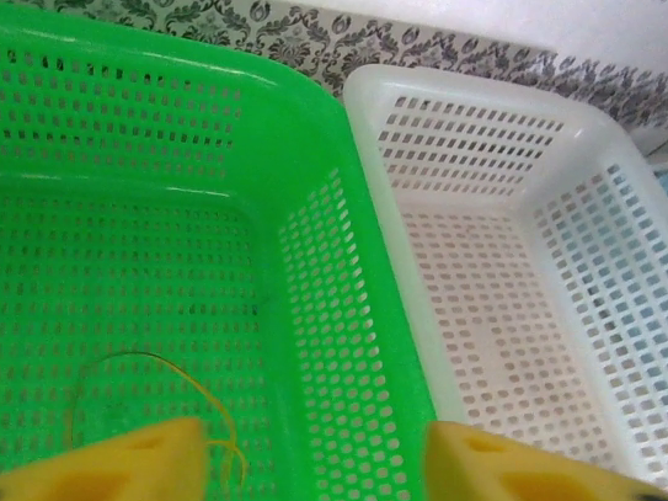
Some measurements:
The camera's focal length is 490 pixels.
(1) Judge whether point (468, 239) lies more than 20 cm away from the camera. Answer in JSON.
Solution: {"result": true}
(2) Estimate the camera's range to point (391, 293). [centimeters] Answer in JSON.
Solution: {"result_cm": 23.4}
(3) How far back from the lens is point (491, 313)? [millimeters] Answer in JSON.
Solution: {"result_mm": 384}
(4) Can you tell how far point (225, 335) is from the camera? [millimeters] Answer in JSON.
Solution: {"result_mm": 290}
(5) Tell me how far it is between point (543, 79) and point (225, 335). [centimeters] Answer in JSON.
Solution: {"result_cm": 37.7}
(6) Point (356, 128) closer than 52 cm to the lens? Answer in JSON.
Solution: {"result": true}
